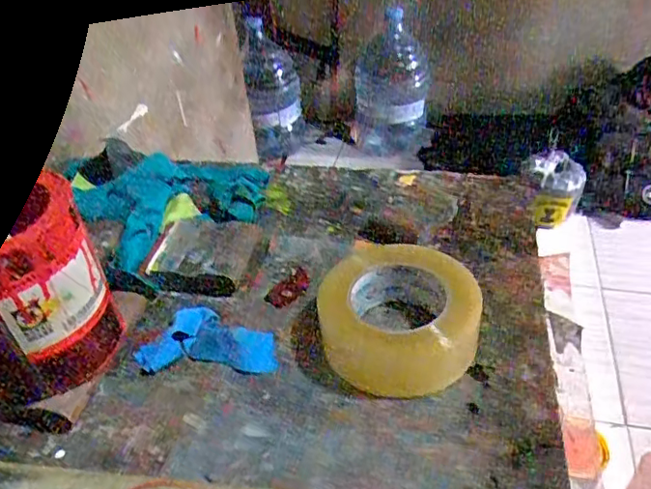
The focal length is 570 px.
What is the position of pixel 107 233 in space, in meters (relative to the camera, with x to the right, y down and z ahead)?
(-0.218, -0.011, 0.565)

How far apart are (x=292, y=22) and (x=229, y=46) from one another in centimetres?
59.7

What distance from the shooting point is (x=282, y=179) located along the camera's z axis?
0.691 meters

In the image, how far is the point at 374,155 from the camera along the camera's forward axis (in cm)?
214.3

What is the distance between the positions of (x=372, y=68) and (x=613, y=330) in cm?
98.1

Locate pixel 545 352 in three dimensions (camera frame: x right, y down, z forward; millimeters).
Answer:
(179, 88, 461)

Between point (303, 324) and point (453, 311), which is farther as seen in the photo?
point (303, 324)

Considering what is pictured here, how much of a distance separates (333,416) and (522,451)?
13.7cm

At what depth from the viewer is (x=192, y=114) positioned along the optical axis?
998 millimetres

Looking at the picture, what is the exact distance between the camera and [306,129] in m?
1.977

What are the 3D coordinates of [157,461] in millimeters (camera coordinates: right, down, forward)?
(-121, 157, 409)

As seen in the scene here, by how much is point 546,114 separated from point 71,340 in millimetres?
1187

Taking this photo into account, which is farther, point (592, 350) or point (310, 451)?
point (592, 350)

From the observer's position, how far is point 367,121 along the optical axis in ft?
6.231

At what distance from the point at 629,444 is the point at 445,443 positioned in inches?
33.51

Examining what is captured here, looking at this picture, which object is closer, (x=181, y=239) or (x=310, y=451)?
(x=310, y=451)

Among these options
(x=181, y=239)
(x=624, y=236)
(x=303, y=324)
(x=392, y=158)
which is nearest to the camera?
(x=303, y=324)

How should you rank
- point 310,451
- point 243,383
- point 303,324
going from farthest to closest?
point 303,324 → point 243,383 → point 310,451

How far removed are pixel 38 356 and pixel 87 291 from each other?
0.055 metres

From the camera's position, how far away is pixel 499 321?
1.615 feet

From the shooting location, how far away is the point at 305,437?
16.41 inches

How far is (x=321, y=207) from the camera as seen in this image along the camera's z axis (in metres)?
0.643

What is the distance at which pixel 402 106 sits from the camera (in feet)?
5.703
